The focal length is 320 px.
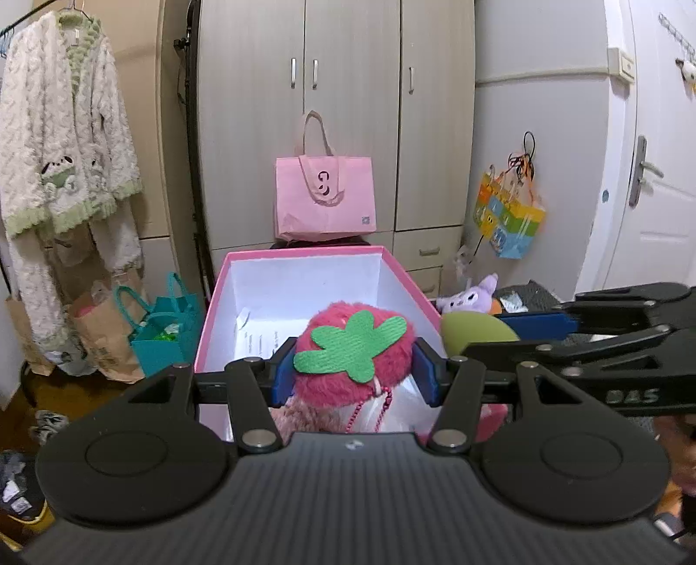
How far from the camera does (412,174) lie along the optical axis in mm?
1197

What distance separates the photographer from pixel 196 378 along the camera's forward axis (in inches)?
3.63

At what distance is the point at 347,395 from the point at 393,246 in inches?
46.99

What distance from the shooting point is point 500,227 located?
0.978 m

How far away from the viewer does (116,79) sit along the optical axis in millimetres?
702

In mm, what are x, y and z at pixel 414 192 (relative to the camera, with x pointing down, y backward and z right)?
(-295, -1232, 245)

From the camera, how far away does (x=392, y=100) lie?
1.051m

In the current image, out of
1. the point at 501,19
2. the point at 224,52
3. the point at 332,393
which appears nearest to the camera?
the point at 332,393

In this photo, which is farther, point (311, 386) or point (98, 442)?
point (311, 386)

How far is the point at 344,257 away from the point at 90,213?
78.4 cm

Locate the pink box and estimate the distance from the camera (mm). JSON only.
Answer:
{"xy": [304, 255], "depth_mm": 412}

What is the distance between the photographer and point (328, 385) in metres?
0.131

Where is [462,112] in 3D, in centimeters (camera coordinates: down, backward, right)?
(-62.5, -114.6, 44.4)

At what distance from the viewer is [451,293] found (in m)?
1.382

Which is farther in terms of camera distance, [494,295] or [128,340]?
[128,340]

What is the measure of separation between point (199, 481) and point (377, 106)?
1.178 m

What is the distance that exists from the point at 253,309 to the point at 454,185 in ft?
3.575

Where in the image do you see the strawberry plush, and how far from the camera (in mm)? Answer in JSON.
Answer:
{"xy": [353, 356], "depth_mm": 137}

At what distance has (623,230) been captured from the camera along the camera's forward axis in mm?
736
